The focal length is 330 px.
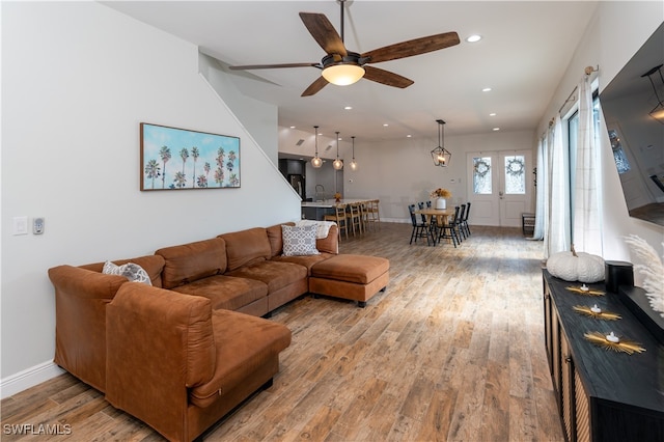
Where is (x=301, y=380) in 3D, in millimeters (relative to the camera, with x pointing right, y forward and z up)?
(-220, 2396, -1146)

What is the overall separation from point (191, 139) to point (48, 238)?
62.8 inches

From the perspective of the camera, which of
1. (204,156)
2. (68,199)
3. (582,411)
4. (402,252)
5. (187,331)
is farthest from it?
(402,252)

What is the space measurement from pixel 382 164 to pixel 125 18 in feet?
32.3

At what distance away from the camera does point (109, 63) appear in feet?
9.39

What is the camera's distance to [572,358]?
4.66 feet

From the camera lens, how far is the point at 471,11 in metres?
3.00

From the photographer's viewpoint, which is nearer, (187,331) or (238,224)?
(187,331)

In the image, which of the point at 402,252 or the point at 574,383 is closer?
the point at 574,383

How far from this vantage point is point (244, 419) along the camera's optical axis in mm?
1998

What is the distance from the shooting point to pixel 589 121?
10.0 ft

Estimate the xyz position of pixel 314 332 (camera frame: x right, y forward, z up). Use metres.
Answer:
(-0.16, 3.18, -1.06)

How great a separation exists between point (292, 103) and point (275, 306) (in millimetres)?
4095

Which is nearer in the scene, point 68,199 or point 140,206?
point 68,199

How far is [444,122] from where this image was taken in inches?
329

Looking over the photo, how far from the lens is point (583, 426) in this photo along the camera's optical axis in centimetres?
127

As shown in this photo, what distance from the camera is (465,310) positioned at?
3.66 m

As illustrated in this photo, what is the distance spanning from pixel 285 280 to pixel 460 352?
6.09 feet

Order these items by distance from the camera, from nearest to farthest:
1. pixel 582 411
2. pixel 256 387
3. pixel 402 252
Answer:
pixel 582 411 → pixel 256 387 → pixel 402 252

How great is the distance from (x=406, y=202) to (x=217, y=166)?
8756 mm

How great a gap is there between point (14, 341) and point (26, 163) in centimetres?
126

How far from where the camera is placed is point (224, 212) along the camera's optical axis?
411 cm

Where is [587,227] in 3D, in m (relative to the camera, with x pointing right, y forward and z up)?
(2.36, 3.07, -0.06)
